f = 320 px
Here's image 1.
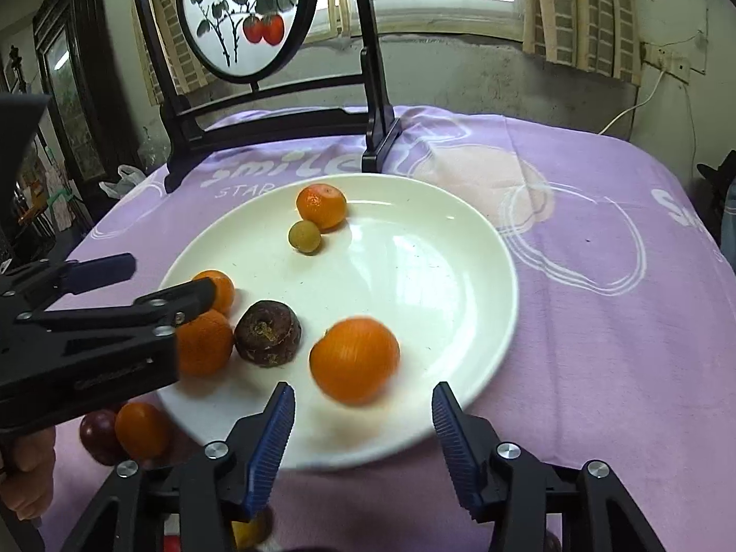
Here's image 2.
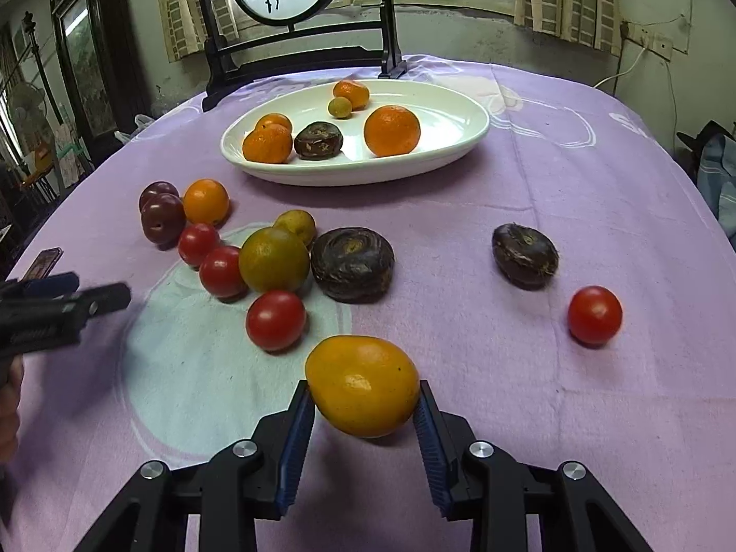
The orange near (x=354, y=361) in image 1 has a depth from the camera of 14.5 cm.
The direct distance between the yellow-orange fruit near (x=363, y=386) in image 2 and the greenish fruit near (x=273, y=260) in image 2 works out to 8.2 cm.
